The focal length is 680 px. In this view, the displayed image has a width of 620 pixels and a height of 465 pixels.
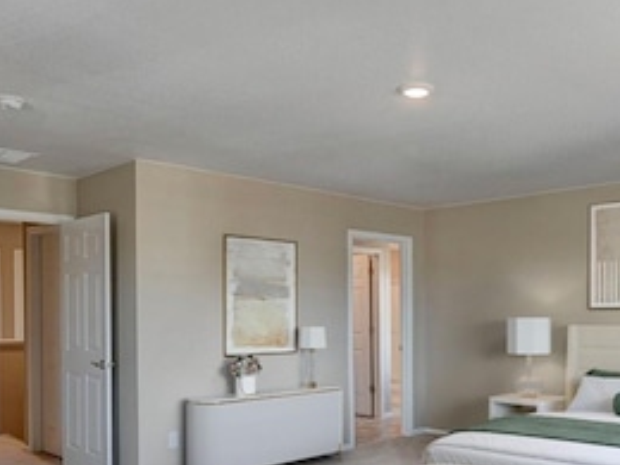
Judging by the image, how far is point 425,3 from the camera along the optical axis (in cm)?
263

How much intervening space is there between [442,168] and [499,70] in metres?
2.15

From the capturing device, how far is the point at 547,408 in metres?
5.52

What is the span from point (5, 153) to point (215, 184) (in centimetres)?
148

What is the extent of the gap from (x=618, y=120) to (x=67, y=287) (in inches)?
173

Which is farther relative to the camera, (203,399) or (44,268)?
(44,268)

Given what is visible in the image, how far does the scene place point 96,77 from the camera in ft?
11.8

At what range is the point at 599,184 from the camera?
231 inches

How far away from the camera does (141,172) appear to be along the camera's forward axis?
5.35 m

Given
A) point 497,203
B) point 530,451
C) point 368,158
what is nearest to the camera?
point 530,451

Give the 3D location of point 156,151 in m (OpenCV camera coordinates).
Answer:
(-1.04, -0.53, 5.09)

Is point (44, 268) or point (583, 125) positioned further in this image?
point (44, 268)

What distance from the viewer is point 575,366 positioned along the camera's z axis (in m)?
5.66

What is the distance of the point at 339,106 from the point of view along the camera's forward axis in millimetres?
3884

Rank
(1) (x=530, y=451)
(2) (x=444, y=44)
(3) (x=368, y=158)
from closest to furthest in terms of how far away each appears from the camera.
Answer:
(2) (x=444, y=44), (1) (x=530, y=451), (3) (x=368, y=158)

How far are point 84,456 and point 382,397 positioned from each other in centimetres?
435

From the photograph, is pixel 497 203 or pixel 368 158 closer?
pixel 368 158

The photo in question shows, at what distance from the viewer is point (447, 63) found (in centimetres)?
320

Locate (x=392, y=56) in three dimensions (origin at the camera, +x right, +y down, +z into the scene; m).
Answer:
(0.39, -0.77, 3.14)

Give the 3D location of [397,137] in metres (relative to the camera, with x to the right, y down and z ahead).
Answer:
(0.59, -0.60, 4.50)

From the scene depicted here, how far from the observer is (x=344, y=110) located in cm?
397

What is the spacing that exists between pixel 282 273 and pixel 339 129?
2.03 metres

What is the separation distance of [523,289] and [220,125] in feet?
11.5
